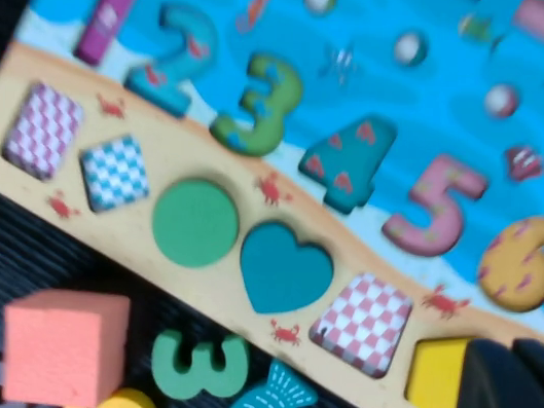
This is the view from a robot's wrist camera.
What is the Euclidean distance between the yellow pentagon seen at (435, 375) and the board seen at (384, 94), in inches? 4.3 inches or so.
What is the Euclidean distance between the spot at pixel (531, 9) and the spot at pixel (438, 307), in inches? 4.6 inches or so.
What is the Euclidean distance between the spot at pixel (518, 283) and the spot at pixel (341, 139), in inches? 3.5 inches or so.
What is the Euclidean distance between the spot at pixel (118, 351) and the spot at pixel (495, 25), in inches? 7.6 inches or so.
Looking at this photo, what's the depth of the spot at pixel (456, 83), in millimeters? I'd say 241 millimeters.
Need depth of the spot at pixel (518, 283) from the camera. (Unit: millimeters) Somewhere near 246 millimeters.
